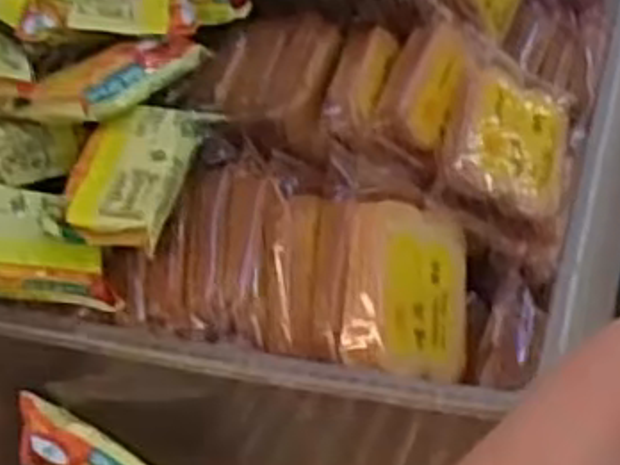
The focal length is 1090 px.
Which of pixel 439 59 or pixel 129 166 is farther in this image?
pixel 439 59

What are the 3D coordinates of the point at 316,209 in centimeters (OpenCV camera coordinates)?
(0.3, -1.0, 46.7)

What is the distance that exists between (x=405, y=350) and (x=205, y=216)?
0.337 ft

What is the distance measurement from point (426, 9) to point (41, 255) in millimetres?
213

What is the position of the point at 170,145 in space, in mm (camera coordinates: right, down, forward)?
(-57, -36, 458)

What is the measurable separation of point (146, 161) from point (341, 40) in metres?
0.131

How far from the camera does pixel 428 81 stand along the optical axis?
1.660 feet

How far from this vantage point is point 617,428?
0.344 meters

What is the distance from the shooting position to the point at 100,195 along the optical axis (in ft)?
1.461

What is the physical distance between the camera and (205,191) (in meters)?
0.477

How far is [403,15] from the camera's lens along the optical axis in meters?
0.528

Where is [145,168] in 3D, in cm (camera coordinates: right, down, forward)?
(-6.6, -2.6, 45.1)

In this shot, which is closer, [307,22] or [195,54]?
[195,54]

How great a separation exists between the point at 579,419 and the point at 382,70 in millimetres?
240

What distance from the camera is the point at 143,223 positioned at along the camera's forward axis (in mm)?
440

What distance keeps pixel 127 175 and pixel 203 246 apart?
1.84 inches

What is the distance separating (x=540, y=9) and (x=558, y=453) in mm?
316

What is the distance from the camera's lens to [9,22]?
19.08 inches

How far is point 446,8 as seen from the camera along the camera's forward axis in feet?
1.709

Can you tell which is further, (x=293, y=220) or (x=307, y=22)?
(x=307, y=22)

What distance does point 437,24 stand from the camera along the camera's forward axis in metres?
0.517
